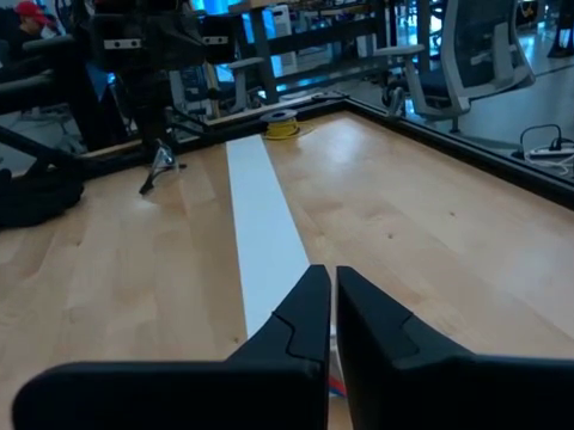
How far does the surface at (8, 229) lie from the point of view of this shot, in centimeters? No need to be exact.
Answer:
Depth: 57 cm.
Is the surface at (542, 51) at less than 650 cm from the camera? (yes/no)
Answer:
yes
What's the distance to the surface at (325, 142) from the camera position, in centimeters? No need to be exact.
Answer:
Somewhere near 66 cm.
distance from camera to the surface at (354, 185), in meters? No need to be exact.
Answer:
The depth is 0.49 m.
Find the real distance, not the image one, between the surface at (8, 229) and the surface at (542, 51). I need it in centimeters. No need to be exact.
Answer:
About 442 cm, straight-line.
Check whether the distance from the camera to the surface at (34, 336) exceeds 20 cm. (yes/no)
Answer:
yes
